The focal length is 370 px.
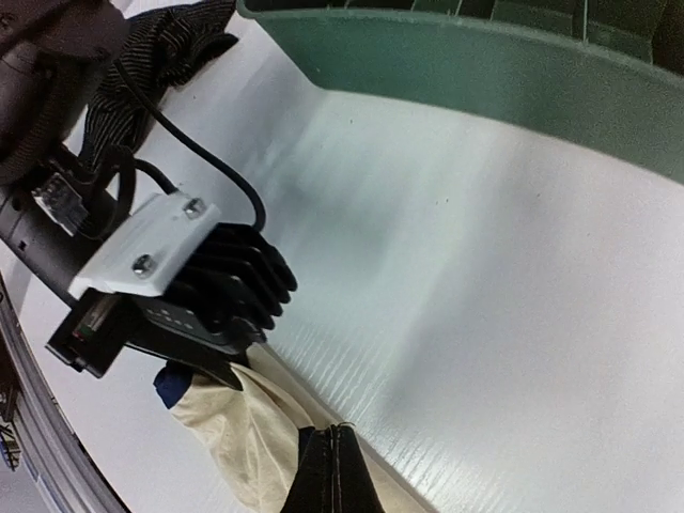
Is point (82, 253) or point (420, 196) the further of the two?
point (420, 196)

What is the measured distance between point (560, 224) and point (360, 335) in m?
0.121

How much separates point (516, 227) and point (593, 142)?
65mm

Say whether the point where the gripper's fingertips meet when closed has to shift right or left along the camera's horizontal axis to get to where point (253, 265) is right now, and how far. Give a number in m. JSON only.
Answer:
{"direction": "left", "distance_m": 0.022}

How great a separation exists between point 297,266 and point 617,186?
18.9cm

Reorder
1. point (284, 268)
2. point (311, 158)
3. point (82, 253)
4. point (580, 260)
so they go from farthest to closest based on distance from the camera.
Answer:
1. point (311, 158)
2. point (580, 260)
3. point (82, 253)
4. point (284, 268)

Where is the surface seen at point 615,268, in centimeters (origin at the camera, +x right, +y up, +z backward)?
(14.3, -0.6, -15.0)

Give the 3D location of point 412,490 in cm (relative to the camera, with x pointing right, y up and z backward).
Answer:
(4.0, -12.1, -16.2)

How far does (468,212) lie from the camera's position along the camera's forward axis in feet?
0.607

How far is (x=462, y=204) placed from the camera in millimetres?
187

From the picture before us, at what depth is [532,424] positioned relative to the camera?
0.149 meters

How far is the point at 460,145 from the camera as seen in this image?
194mm

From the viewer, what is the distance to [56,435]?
26.7cm

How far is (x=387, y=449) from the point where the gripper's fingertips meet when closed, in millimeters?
97

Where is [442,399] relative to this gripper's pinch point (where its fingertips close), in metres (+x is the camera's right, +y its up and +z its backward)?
(0.055, -0.019, -0.076)

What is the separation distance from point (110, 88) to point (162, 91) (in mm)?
52

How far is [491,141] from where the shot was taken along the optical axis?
188 mm

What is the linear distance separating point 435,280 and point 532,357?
0.210ft

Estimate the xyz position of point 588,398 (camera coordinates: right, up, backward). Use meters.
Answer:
(0.125, -0.069, -0.142)

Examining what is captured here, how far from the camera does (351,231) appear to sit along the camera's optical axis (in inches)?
8.15

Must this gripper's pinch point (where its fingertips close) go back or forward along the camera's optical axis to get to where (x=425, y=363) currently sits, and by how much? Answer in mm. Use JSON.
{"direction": "forward", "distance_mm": 83}

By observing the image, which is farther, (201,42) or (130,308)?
(201,42)

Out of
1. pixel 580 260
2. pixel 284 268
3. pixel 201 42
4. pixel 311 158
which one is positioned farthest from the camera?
pixel 201 42

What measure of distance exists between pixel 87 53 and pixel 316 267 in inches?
6.22

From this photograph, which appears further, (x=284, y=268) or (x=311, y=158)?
(x=311, y=158)

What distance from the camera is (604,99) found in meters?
0.118

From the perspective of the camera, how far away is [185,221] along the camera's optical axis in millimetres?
109
